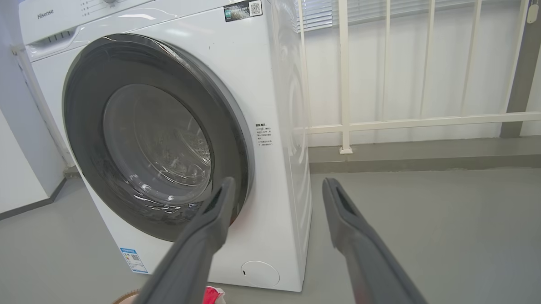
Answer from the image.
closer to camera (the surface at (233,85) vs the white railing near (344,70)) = surface at (233,85)
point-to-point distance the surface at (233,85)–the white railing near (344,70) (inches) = 32.3
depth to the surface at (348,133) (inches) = 45.1
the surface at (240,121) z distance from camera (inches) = 15.8
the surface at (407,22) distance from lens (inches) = 39.2
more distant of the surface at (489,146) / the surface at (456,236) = surface at (489,146)
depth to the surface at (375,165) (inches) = 44.0
